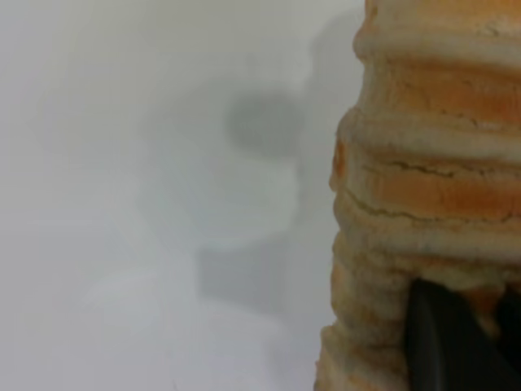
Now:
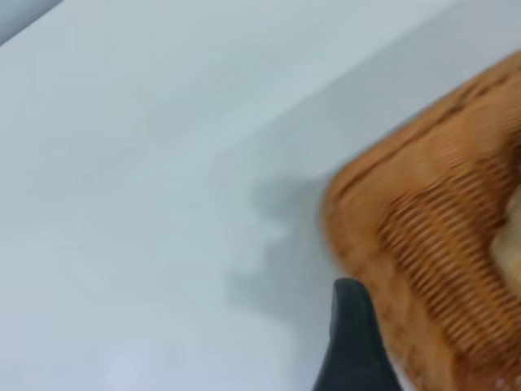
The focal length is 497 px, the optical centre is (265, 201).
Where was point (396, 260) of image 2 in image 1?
out of view
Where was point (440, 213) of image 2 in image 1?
out of view
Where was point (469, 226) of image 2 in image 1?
out of view
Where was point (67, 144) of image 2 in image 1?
out of view
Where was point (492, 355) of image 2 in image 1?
out of view
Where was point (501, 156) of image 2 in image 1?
out of view
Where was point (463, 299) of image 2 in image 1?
out of view
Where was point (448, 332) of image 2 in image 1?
out of view
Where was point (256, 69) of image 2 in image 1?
out of view
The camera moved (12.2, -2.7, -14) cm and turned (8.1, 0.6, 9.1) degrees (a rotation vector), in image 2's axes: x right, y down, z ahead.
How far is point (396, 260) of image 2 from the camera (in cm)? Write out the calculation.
Match in image 1: out of view, so can't triangulate
Estimated depth ≈ 35.1 cm
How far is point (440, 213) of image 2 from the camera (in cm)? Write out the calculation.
Match in image 1: out of view, so can't triangulate
Estimated depth ≈ 34.9 cm
